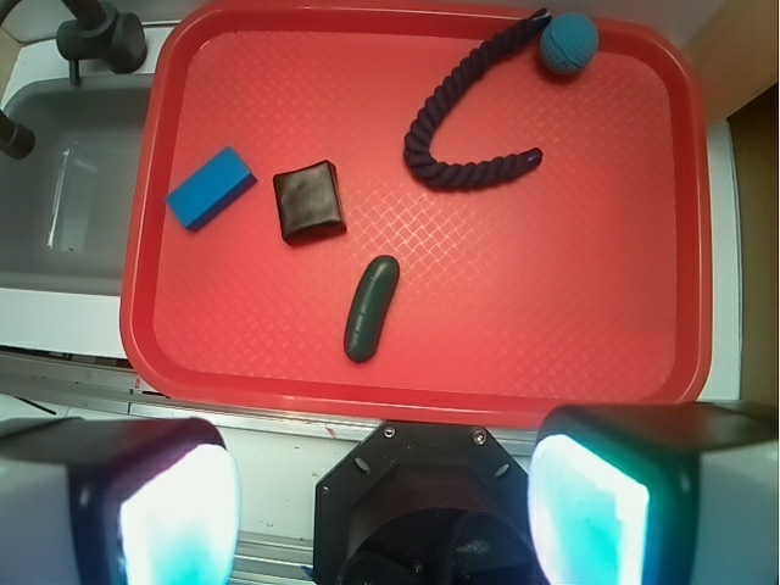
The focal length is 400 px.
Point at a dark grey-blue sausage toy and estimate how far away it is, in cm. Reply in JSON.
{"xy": [371, 308], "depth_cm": 26.8}
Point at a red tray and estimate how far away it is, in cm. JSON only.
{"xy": [586, 328], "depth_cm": 28.2}
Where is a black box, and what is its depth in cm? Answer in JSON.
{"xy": [308, 201], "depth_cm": 28.1}
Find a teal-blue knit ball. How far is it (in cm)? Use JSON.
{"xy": [568, 43], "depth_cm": 27.1}
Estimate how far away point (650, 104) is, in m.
0.297
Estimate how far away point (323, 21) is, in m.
0.300
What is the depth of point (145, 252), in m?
0.287
